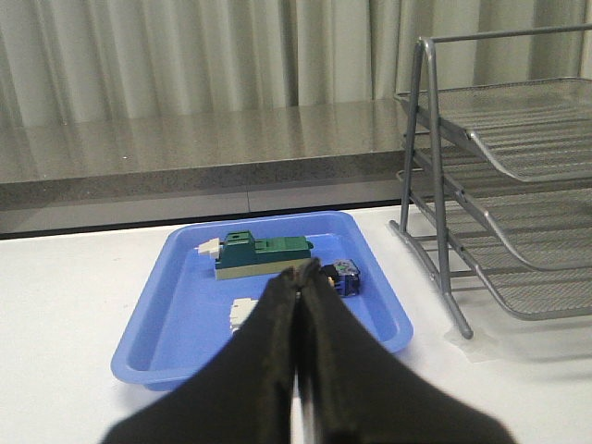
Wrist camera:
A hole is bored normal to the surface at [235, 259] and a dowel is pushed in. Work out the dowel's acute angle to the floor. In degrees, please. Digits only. 3
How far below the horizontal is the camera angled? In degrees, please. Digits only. 23
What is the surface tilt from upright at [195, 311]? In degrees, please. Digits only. 88
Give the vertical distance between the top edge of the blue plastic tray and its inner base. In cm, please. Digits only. 3.0
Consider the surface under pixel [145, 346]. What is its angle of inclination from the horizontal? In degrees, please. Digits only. 62
